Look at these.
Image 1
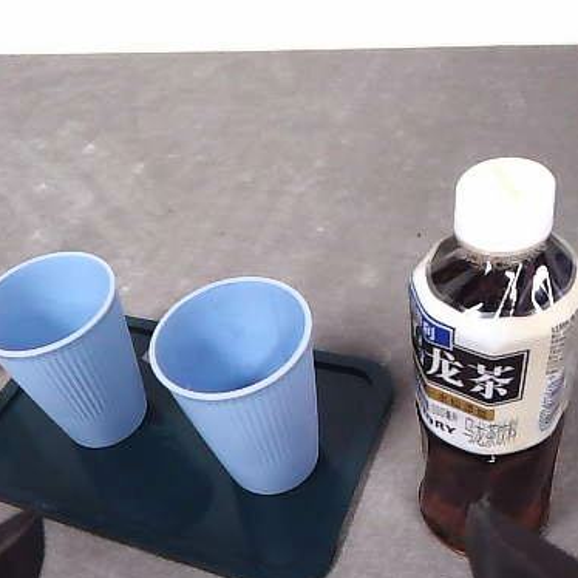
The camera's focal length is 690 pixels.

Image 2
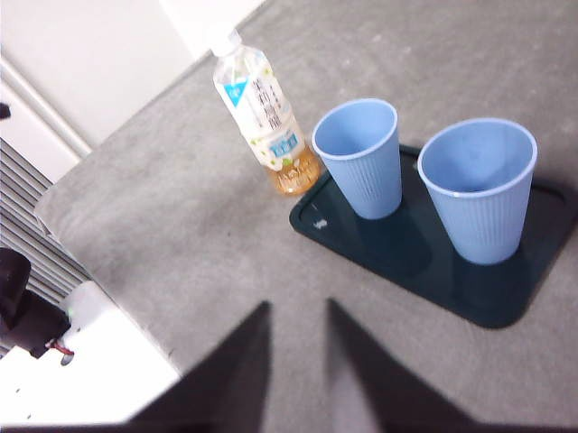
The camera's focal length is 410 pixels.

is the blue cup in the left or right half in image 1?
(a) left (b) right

a

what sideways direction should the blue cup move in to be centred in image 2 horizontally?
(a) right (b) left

b

